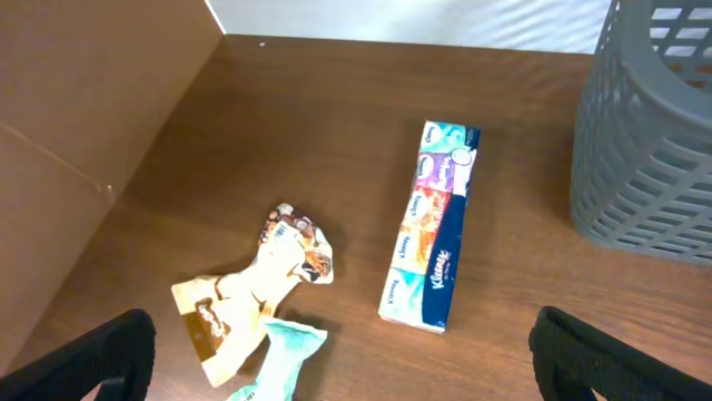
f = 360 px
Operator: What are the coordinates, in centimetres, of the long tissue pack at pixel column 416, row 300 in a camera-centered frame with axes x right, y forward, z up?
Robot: 6.5, 39.4, -10.7
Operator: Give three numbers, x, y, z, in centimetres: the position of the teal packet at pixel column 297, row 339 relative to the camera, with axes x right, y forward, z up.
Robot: -7.1, 42.9, -16.4
